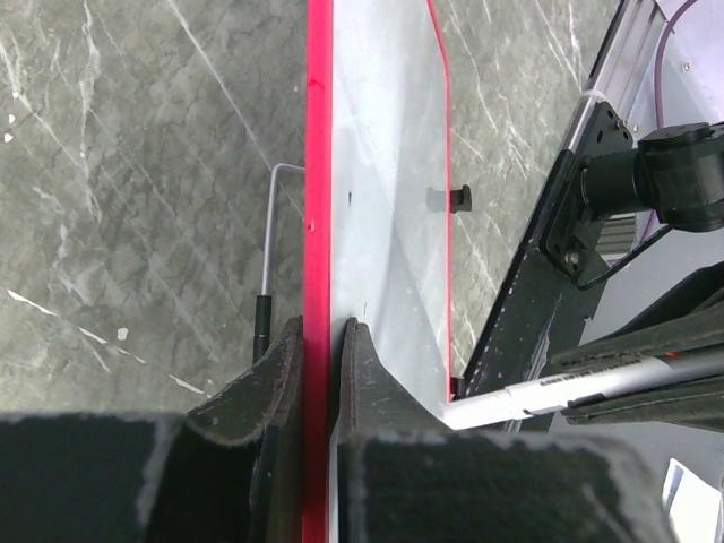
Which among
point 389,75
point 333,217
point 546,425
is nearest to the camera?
point 333,217

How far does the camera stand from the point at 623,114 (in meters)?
0.573

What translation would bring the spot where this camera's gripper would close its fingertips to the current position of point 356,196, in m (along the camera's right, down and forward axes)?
(0.008, -0.042, 0.003)

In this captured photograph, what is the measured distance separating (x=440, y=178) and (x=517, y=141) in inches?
7.64

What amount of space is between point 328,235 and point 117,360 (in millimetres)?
213

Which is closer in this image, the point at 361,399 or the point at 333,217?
the point at 361,399

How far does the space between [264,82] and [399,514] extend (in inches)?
13.57

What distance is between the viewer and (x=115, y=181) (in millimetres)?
283

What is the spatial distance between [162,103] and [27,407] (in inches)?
7.51

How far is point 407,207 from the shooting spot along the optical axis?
225mm

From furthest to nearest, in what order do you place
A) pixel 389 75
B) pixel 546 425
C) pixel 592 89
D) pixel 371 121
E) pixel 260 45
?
pixel 592 89 → pixel 546 425 → pixel 260 45 → pixel 389 75 → pixel 371 121

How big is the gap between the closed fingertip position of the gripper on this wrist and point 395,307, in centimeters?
5.7

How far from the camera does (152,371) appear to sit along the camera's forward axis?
290mm

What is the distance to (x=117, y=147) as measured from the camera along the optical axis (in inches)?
11.16

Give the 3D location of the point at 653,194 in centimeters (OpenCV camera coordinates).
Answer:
(26.1, -6.9, 44.0)

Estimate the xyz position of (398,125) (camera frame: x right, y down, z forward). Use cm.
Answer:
(1.6, -6.3, 21.0)

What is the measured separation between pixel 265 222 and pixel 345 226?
202 mm

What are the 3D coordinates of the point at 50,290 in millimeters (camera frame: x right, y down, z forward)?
(-172, 10, 263)

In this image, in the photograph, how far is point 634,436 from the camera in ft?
1.849

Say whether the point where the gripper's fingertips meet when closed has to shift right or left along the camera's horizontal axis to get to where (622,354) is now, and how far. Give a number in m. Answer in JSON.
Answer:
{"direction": "right", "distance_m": 0.084}

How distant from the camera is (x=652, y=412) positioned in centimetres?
13.5

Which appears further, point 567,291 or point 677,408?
point 567,291

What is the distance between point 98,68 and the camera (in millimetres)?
279

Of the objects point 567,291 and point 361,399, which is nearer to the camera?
point 361,399

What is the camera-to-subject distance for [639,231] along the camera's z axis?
54.8 centimetres

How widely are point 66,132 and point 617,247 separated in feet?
1.693

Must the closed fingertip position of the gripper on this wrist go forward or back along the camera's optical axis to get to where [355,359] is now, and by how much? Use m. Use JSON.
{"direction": "back", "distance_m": 0.042}
